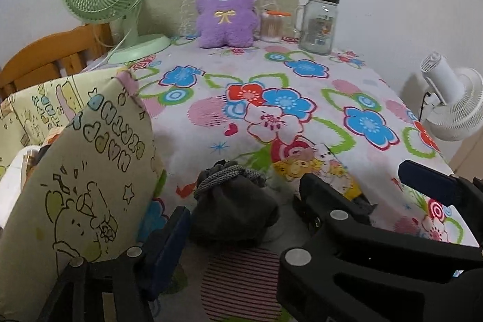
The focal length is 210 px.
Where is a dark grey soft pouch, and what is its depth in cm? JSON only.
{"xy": [233, 210], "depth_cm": 12.1}
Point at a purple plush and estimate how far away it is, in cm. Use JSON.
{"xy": [228, 20], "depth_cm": 38.6}
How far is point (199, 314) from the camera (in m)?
0.102
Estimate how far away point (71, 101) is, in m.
0.120
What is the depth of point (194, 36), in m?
0.505
